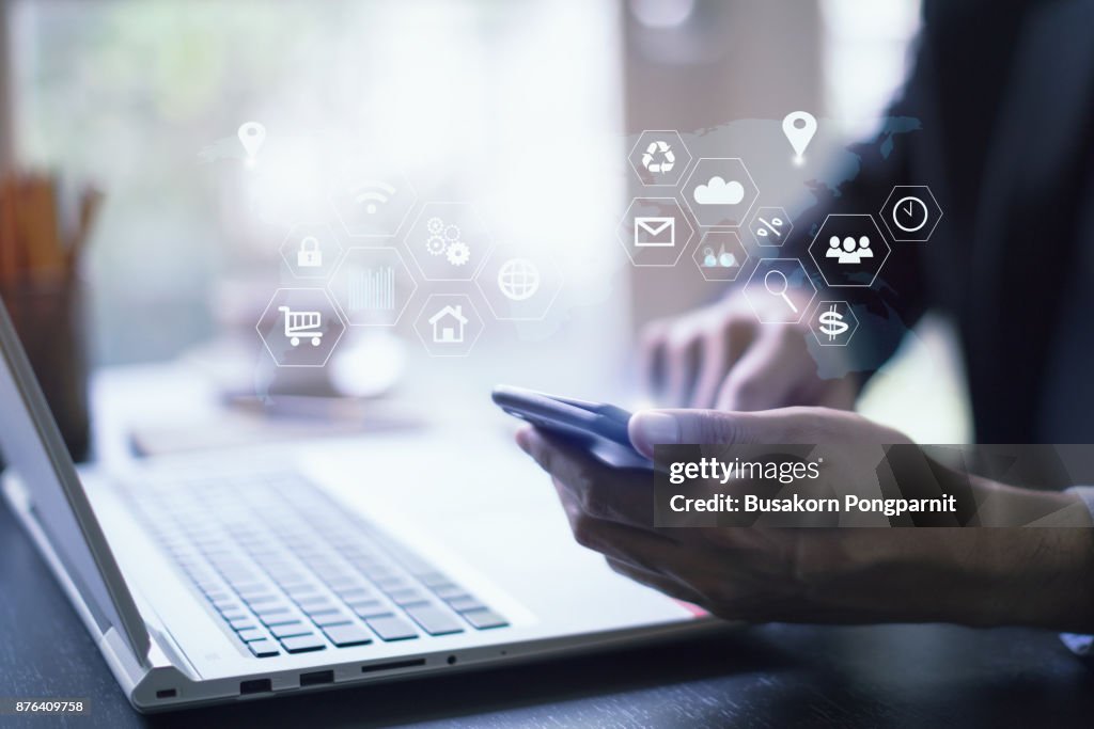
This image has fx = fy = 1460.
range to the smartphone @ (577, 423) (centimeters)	58
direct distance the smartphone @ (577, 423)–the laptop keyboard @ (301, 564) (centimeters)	19
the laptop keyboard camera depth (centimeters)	70
